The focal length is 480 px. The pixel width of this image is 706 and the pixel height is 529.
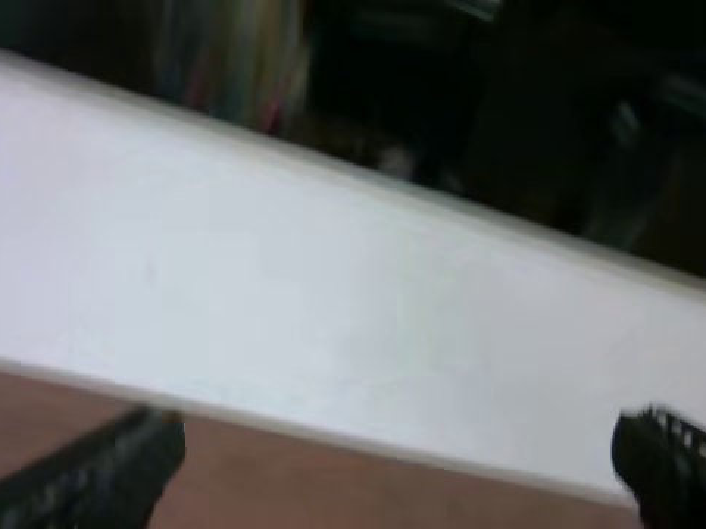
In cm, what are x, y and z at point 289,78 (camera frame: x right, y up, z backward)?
(-8.1, 24.1, -62.9)

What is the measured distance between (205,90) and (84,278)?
0.283m

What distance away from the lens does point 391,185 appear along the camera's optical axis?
2.098 feet

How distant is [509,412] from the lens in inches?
27.92

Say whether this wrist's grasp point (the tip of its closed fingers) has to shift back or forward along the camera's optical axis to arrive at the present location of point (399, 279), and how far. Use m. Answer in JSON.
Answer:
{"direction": "forward", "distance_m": 0.561}

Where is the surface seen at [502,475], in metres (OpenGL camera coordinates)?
(0.235, -0.331, -0.727)

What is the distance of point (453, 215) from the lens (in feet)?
2.104

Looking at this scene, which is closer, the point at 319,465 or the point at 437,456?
the point at 319,465

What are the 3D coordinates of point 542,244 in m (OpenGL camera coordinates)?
(0.269, 0.028, -0.655)

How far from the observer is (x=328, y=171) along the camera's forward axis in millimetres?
624

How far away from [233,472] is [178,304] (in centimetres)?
22.3

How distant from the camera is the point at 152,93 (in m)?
0.619

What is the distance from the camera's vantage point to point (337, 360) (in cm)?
67.7

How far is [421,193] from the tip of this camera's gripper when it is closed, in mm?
575

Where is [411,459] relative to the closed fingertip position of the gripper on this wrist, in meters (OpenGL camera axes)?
(0.079, -0.255, -0.607)

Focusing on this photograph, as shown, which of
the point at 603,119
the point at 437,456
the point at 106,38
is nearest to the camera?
the point at 106,38

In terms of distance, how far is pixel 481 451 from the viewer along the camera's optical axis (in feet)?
2.366

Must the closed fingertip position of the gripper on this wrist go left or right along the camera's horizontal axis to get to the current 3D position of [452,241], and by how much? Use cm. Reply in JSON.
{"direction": "right", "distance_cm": 12.9}

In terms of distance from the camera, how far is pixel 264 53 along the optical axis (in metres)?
0.623

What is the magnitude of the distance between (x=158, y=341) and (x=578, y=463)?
0.664 metres

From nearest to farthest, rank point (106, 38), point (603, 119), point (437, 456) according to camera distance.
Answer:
point (106, 38), point (603, 119), point (437, 456)

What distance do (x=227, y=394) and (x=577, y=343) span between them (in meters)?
0.515

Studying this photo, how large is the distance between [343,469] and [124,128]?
510 millimetres

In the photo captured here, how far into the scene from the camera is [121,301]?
64.6 cm

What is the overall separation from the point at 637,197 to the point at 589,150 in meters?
0.108

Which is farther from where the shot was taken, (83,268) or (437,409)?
(437,409)
